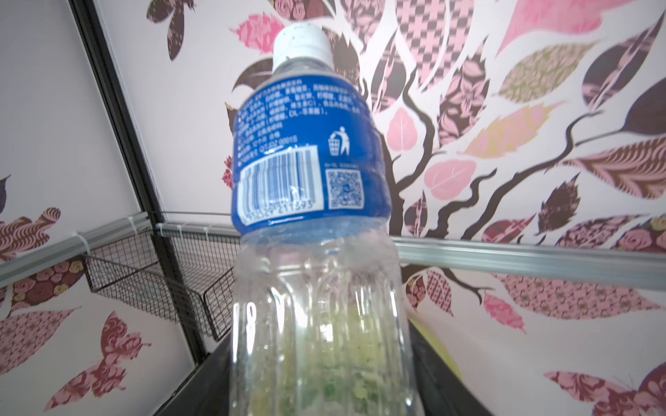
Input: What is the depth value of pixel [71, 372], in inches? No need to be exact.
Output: It's roughly 19 in from the lens.
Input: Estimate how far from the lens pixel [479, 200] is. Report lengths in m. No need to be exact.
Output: Pixel [479, 200] sits about 0.33 m away.
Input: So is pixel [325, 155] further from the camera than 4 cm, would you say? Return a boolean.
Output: True
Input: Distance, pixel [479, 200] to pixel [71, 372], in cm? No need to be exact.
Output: Just about 84 cm.
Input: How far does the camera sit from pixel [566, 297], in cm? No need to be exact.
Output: 33 cm.
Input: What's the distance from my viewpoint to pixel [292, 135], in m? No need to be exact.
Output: 0.07 m, roughly.
